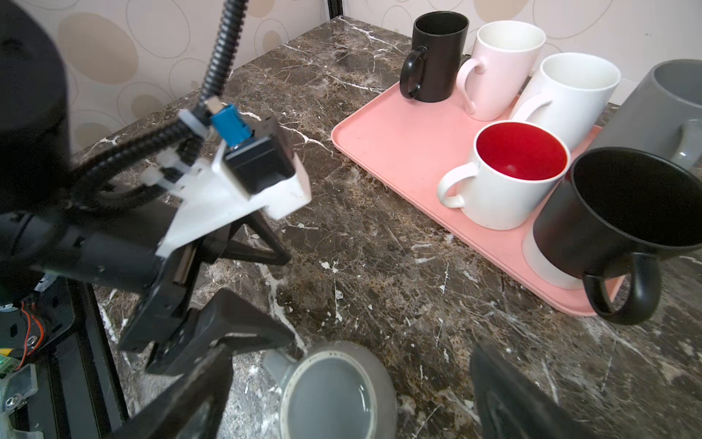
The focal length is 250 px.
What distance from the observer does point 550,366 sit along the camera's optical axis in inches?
8.43

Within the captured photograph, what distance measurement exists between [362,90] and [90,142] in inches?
22.10

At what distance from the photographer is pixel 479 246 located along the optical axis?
27.3 cm

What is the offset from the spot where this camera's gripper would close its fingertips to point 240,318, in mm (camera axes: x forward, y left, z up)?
(54, 66, -7)

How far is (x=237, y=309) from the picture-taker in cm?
14.9

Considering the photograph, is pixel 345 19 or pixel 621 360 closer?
pixel 621 360

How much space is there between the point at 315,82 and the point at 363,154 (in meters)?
0.232

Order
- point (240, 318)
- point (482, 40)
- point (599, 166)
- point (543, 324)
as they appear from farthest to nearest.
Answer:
point (482, 40) > point (543, 324) > point (599, 166) > point (240, 318)

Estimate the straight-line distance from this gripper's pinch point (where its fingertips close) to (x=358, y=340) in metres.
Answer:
0.157

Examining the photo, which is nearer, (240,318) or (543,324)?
(240,318)

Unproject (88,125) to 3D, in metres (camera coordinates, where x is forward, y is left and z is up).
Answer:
(0.485, 0.520, 0.170)

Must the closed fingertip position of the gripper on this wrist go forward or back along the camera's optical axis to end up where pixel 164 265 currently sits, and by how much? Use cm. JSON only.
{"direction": "forward", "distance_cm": 4.9}

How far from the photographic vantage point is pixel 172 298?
0.438 ft

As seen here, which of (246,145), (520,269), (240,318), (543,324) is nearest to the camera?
(246,145)

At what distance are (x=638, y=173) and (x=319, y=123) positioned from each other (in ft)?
1.266

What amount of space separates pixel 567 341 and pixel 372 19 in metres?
0.757

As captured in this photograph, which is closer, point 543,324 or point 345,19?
point 543,324

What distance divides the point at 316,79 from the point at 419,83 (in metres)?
0.219

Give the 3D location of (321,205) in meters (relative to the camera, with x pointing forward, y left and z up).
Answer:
(0.330, 0.039, 0.014)

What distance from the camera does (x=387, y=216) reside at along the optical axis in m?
0.312

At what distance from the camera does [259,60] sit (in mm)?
575

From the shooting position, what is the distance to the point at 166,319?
0.459 ft

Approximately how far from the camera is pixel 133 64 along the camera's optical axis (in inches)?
19.24

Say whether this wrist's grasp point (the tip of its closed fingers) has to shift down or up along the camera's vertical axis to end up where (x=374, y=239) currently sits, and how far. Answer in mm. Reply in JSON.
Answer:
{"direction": "up", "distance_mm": 25}

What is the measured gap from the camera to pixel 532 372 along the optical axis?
21.3 cm

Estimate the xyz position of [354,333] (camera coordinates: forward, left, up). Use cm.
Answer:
(24.2, -0.4, -10.8)

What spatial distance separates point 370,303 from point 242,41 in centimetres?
66.4
